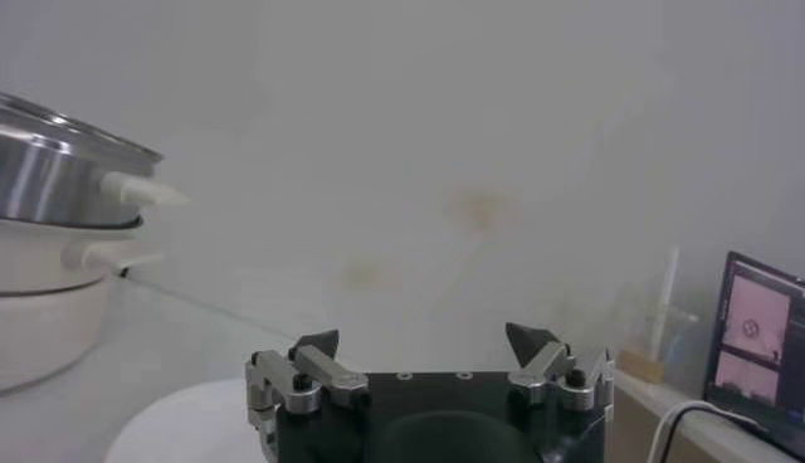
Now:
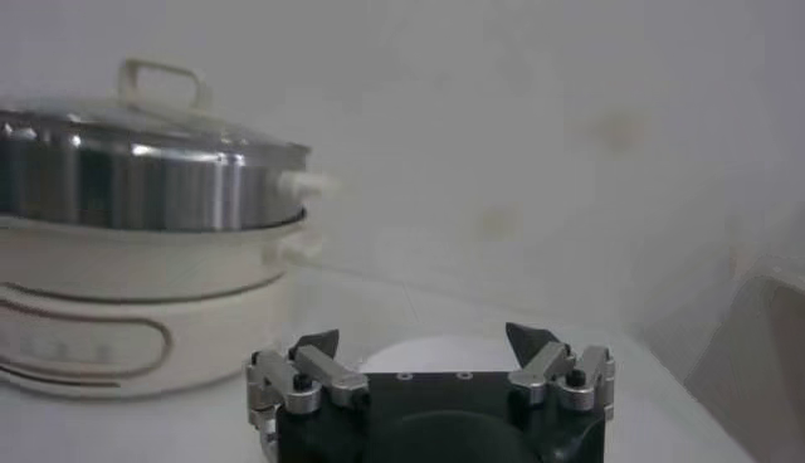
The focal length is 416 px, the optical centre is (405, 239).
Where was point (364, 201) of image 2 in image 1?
[230, 230]
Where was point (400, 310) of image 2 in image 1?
[242, 347]
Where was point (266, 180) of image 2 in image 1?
[90, 176]
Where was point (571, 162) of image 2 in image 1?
[437, 229]
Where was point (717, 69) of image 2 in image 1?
[561, 174]
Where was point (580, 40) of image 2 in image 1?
[458, 124]
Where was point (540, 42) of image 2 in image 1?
[424, 116]
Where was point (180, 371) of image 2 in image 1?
out of view
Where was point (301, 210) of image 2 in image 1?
[135, 219]
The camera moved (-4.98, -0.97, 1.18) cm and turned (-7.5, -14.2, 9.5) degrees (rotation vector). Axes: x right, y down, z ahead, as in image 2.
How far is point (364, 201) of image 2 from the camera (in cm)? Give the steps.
In image 1: (230, 230)
Lens distortion: small
With the camera's turn undone = (230, 230) rotated by (7.5, 14.2, -9.5) degrees = (337, 197)
Disparity in x = 337 − 364 = -27 px
Pixels from centre = 337 − 405 = -68 px
Depth = (focal length × move right − pixels from centre × move ahead) / disparity = (416 × (-4.98) − (-68) × 1.18) / (-27) = (-2071.68 − (-80.24)) / (-27) = -1991.44 / (-27) = 73.8 cm
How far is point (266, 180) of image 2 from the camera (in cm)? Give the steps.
In image 1: (90, 176)
Lens distortion: small
With the camera's turn undone = (90, 176) rotated by (7.5, 14.2, -9.5) degrees = (215, 171)
Disparity in x = 215 − 266 = -51 px
Pixels from centre = 215 − 405 = -190 px
Depth = (focal length × move right − pixels from centre × move ahead) / disparity = (416 × (-4.98) − (-190) × 1.18) / (-51) = (-2071.68 − (-224.2)) / (-51) = -1847.48 / (-51) = 36.2 cm
